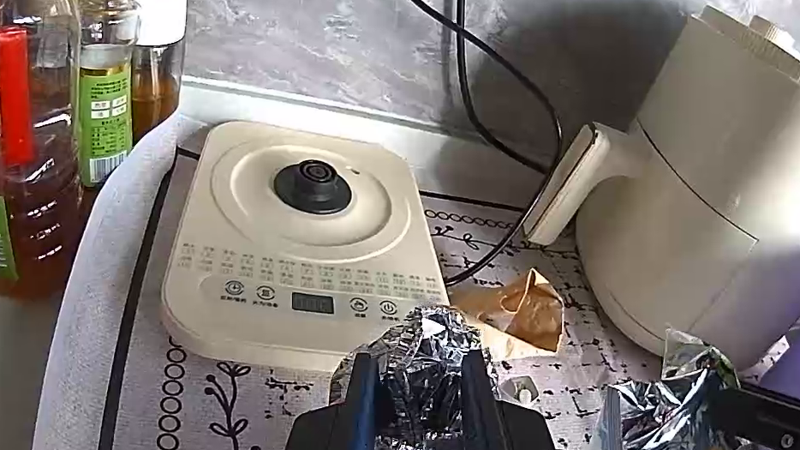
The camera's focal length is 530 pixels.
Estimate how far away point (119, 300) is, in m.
0.271
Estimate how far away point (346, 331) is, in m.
0.284
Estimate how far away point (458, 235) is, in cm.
44.2
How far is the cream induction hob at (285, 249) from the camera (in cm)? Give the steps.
Real span ≈ 17.1 cm
Endpoints: (177, 230), (441, 277)
Apparent span = sqrt((441 - 177)^2 + (277 - 230)^2) = 268 px
Distance = focal length * real span / apparent span = 530 * 17.1 / 268 = 33.8 cm
